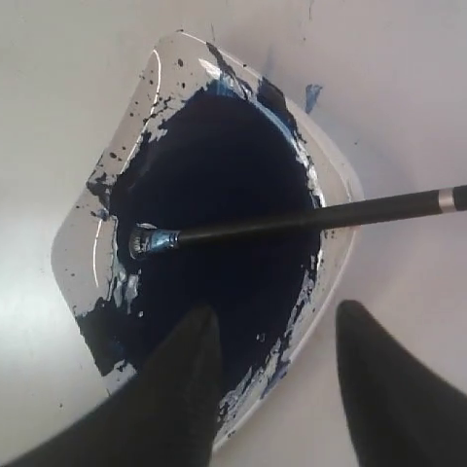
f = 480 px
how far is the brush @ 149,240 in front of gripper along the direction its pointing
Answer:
About 22.8cm
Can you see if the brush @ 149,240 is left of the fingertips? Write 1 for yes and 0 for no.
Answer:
1
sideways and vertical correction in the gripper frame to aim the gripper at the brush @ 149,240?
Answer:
Left: 8.7cm, down: 7.1cm
